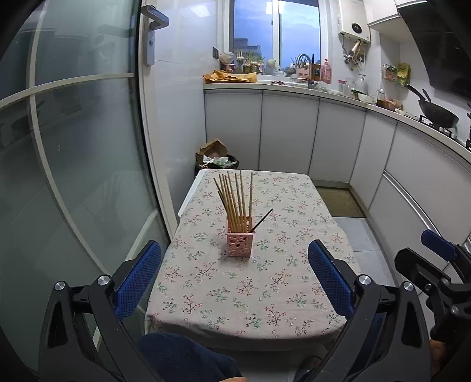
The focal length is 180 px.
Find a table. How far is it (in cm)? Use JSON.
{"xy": [265, 323], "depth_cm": 33.4}
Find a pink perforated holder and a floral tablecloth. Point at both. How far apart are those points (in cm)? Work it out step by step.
Pink perforated holder: at (239, 244), depth ≈ 48.2 cm
Floral tablecloth: at (294, 205), depth ≈ 72.0 cm
Difference in the image plane ≈ 24.8 cm
Depth difference = 72.0 - 48.2 = 23.8 cm
Distance = √(difference in the image plane² + depth difference²) = √(24.8² + 23.8²) = 34.4 cm
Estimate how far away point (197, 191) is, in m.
0.783
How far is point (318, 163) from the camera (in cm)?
129.8
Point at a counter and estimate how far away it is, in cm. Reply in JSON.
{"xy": [294, 88], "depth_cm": 101.2}
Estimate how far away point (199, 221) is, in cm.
63.2
